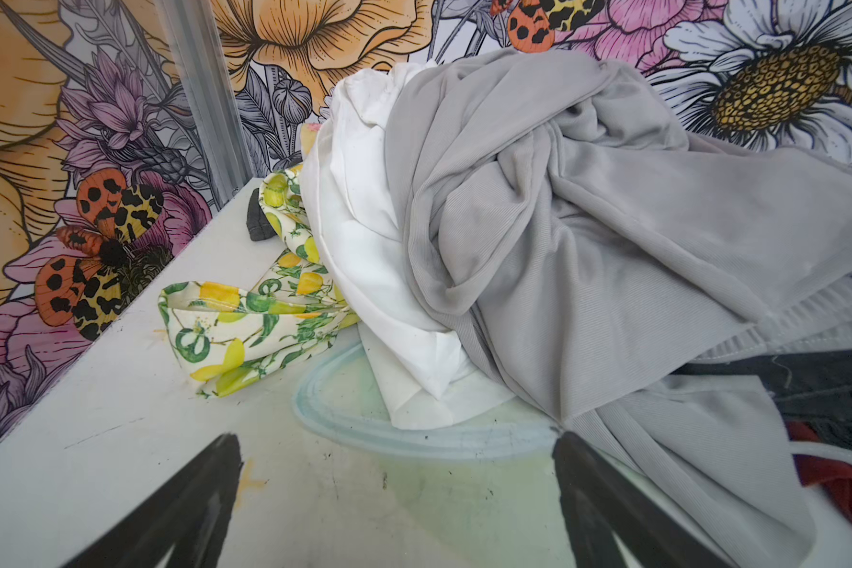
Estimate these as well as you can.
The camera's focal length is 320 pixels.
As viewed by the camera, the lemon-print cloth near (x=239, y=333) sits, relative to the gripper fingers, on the left.
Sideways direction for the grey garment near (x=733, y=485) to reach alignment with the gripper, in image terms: left.
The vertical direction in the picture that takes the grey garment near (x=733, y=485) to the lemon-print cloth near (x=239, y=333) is up.
